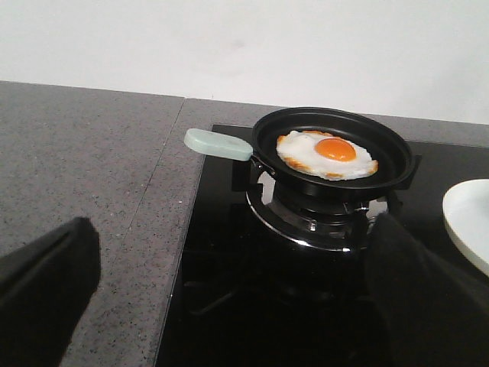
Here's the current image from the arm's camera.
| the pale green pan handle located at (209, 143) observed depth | 12.4 inches |
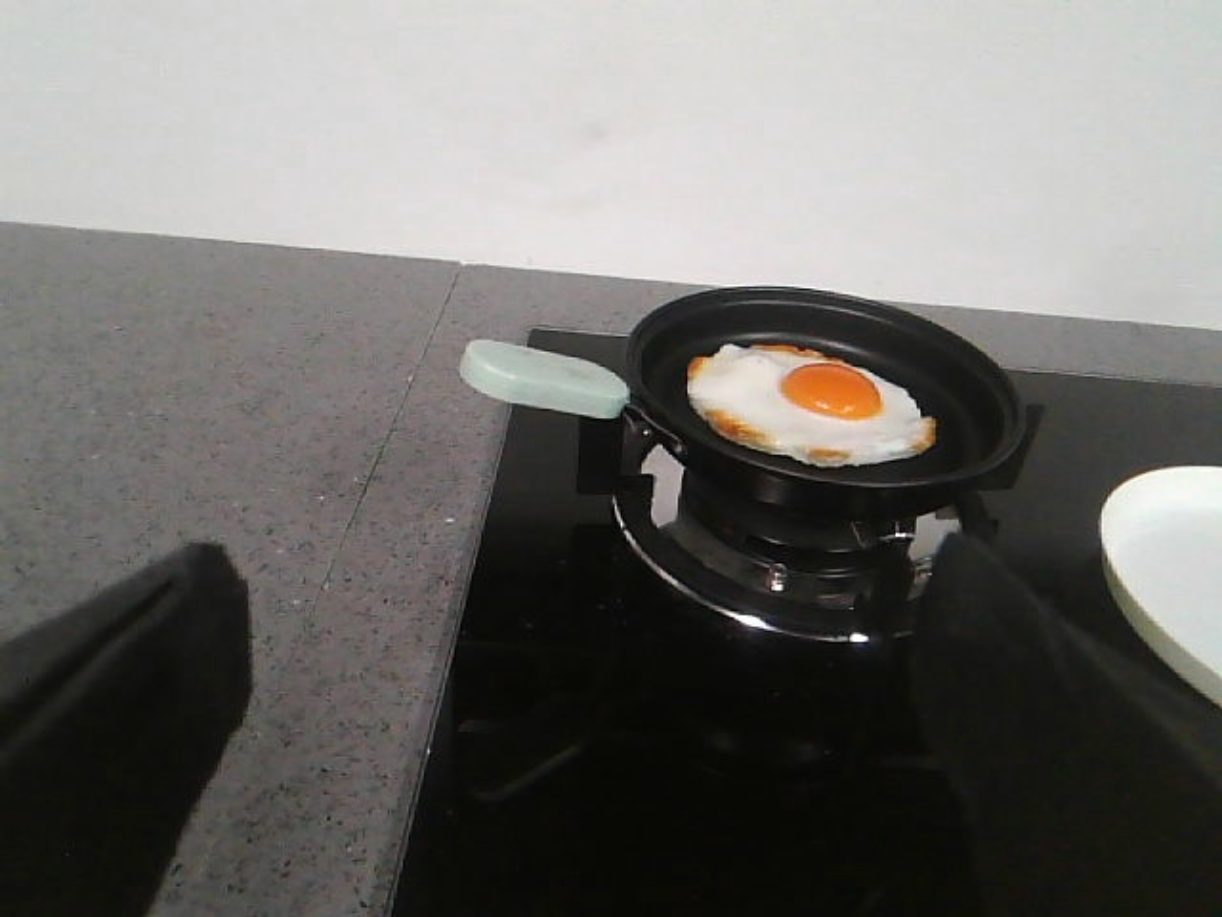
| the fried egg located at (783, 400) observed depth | 15.9 inches |
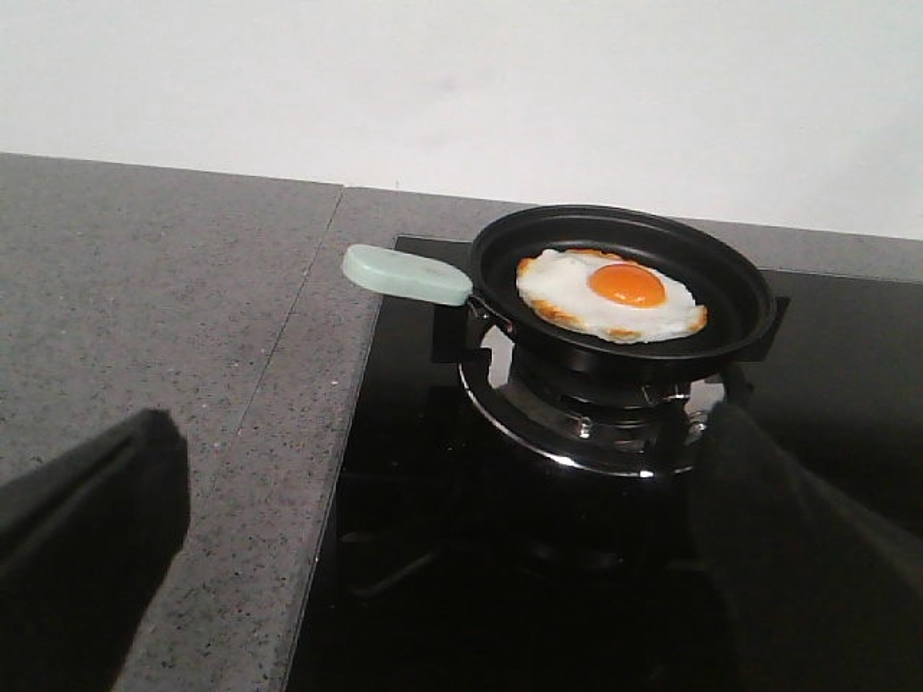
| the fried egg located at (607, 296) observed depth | 15.6 inches |
